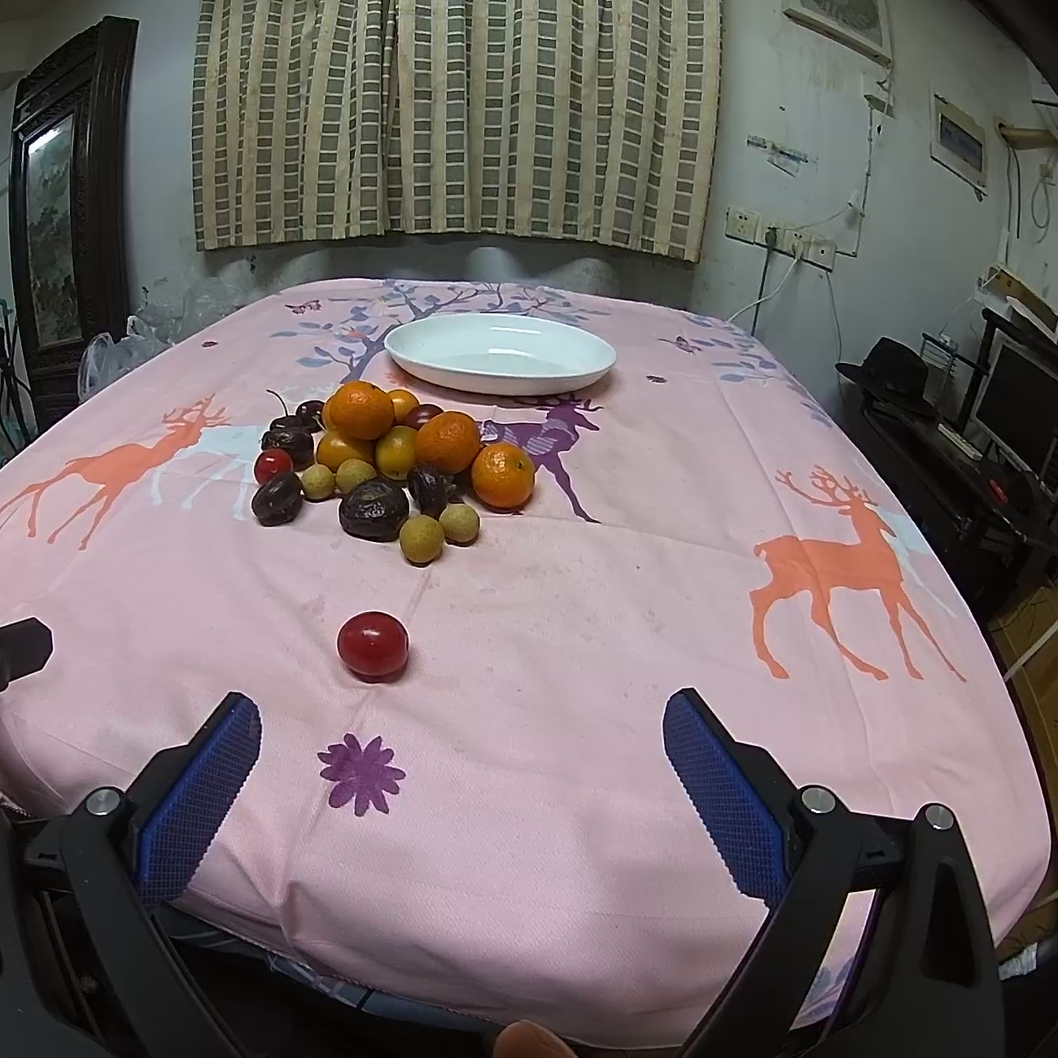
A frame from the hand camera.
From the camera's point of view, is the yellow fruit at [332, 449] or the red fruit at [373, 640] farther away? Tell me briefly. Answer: The yellow fruit is further away.
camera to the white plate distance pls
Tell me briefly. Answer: The white plate sits about 56.6 centimetres away.
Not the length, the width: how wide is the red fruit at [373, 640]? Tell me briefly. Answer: Around 3.2 centimetres, I'd say.
